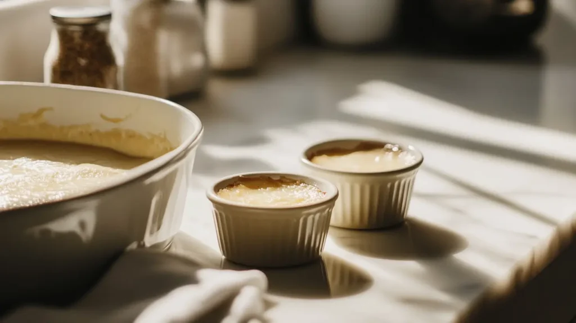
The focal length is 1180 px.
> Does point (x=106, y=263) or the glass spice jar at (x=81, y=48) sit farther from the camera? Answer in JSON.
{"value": "glass spice jar at (x=81, y=48)"}
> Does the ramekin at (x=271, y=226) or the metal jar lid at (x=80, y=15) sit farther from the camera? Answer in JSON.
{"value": "metal jar lid"}
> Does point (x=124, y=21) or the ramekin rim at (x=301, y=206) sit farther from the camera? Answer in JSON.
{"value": "point (x=124, y=21)"}
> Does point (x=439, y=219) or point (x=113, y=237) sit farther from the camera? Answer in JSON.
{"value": "point (x=439, y=219)"}
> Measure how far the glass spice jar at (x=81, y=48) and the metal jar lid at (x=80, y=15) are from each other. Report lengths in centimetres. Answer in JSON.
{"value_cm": 3.1}
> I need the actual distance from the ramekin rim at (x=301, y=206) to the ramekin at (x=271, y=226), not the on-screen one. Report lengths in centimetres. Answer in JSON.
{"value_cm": 2.4}
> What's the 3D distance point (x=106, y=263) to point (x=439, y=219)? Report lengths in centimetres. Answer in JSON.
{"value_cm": 29.7}
